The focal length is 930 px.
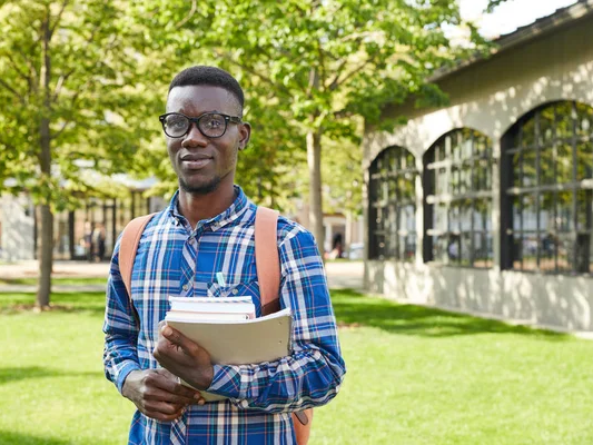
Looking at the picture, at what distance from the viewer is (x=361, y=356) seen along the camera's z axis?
1254cm

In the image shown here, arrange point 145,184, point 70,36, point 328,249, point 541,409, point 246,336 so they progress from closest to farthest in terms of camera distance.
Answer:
point 246,336 → point 541,409 → point 70,36 → point 145,184 → point 328,249

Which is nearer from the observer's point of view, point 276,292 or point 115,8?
point 276,292

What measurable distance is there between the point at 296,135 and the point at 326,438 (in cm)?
1192

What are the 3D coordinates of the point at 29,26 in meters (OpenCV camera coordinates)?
(-5.40, -3.97, 18.76)

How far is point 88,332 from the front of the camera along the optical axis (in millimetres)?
15389

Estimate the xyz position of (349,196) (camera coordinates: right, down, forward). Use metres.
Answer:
(2.46, -1.20, 42.66)

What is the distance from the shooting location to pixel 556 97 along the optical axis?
55.9 feet

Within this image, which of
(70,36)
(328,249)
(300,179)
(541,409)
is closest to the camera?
(541,409)

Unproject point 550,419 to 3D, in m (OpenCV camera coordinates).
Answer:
(2.29, 1.79, 8.39)

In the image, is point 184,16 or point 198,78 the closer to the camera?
point 198,78

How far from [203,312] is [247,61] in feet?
51.9

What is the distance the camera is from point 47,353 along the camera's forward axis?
1287cm

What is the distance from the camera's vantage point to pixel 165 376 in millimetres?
2287

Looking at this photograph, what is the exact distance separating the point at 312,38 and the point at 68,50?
20.9ft

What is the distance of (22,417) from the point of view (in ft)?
27.9

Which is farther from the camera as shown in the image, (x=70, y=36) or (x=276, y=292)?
(x=70, y=36)

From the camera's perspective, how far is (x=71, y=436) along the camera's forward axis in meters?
7.73

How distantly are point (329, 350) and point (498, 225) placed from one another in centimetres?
1743

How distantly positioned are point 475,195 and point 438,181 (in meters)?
2.38

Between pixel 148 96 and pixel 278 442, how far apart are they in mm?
18785

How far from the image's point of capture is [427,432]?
7907 mm

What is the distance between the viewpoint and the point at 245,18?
15.2 metres
